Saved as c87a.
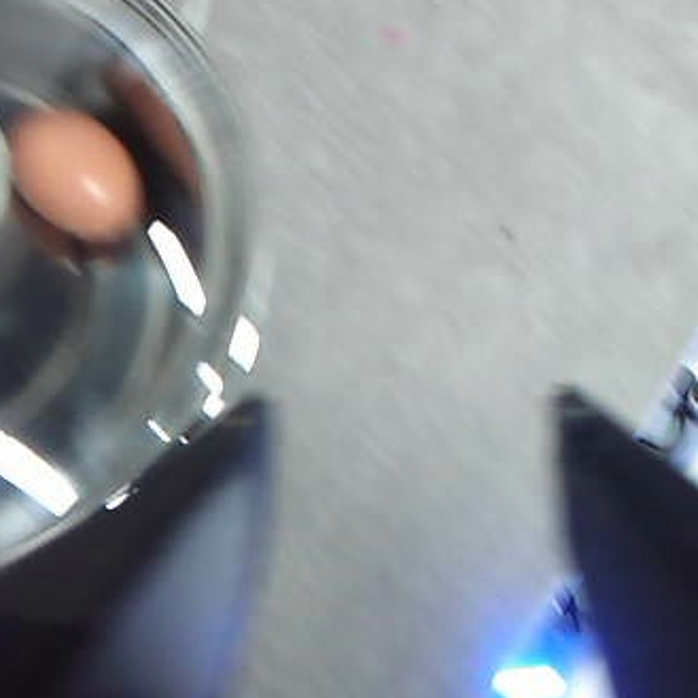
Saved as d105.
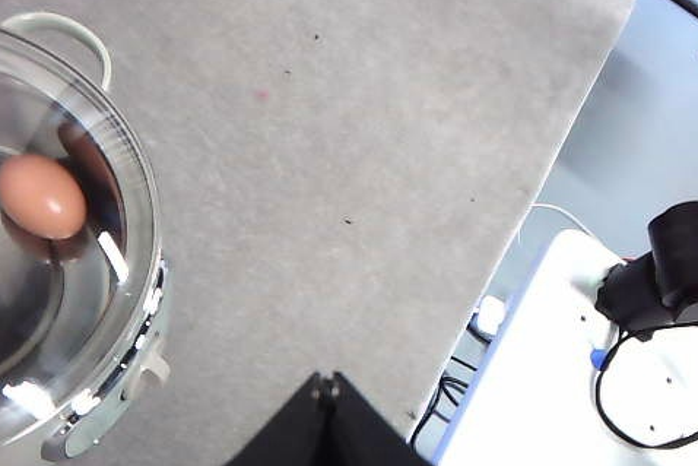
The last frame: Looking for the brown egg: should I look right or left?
Left

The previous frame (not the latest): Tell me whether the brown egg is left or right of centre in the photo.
Left

